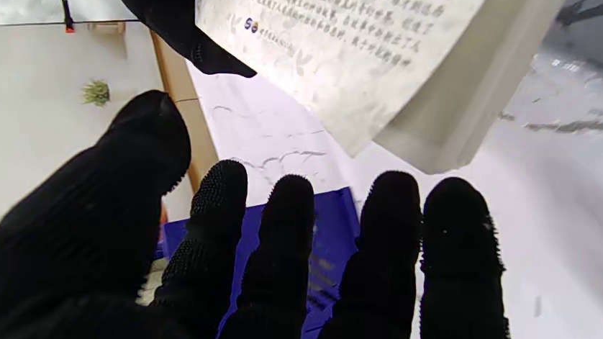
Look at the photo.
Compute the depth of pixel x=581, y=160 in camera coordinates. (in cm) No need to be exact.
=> Pixel x=581, y=160 sits about 14 cm away.
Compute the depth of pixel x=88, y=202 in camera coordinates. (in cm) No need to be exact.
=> Pixel x=88, y=202 sits about 6 cm away.
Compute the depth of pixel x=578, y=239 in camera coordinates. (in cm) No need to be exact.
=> Pixel x=578, y=239 sits about 15 cm away.
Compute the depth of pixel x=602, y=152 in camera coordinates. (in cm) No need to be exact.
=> Pixel x=602, y=152 sits about 13 cm away.
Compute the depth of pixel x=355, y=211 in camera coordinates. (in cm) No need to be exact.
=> Pixel x=355, y=211 sits about 27 cm away.
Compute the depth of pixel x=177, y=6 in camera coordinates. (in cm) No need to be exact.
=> Pixel x=177, y=6 sits about 18 cm away.
